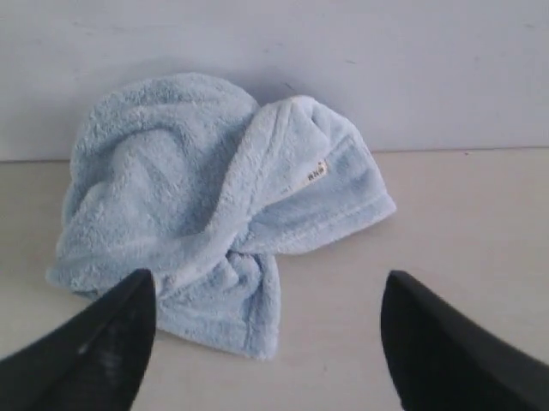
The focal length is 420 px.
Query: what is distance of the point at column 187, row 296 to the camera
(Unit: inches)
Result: 12.0 inches
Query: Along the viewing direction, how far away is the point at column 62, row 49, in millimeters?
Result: 288 millimeters
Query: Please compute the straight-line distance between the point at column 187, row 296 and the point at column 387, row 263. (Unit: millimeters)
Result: 144 millimeters
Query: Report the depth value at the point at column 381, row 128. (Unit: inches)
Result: 13.1 inches
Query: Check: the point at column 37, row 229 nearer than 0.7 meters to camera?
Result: Yes
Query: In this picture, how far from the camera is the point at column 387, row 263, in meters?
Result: 0.298 meters
